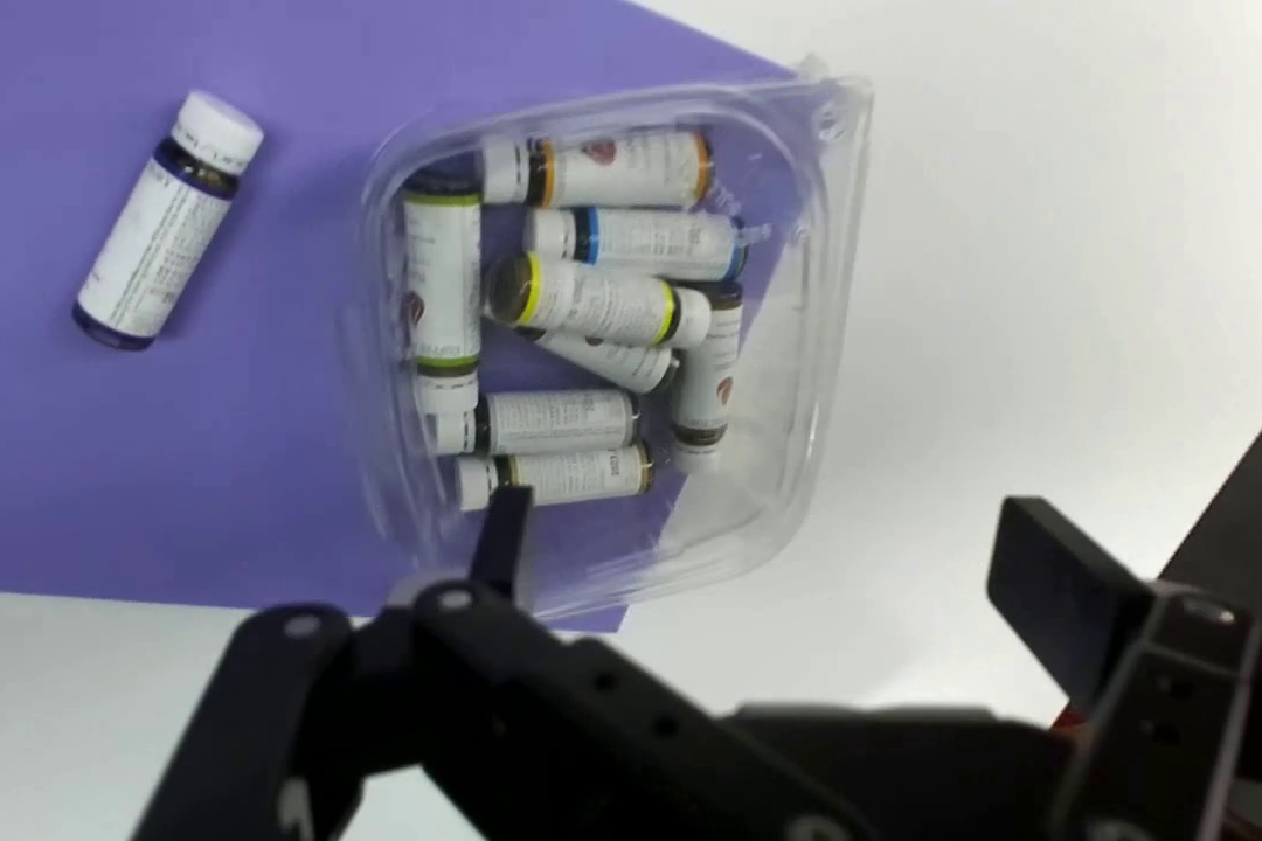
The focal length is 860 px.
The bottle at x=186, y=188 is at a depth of 24 centimetres.
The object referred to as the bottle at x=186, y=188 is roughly 8 centimetres long.
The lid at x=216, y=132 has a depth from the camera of 24 centimetres.
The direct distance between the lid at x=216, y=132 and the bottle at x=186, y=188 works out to 2 centimetres.
